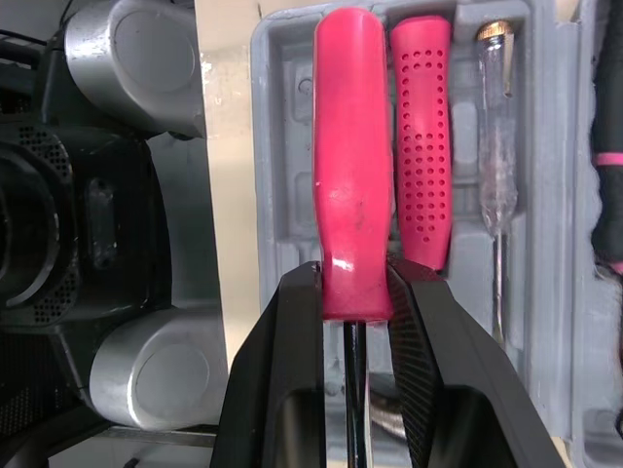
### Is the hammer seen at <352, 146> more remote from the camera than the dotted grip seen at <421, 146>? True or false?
False.

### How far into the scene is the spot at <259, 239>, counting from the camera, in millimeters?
173 mm.

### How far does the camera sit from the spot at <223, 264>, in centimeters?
20.2 cm.

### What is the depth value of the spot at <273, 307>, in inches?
3.1 in.

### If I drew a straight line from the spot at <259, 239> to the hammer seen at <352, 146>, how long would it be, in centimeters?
9.1 cm.

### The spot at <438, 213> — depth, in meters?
0.156 m.

